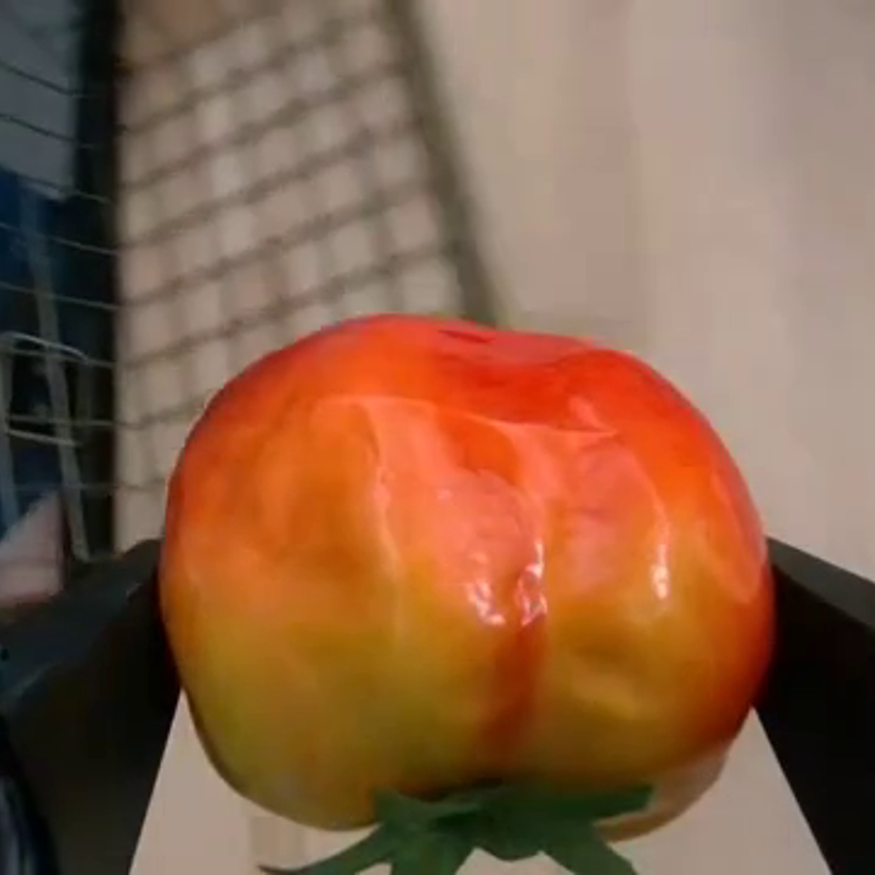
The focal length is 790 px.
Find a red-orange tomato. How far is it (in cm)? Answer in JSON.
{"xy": [467, 572], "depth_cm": 7.3}
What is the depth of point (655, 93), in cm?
28.6
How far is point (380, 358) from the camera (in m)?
0.086
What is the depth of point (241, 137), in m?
0.359
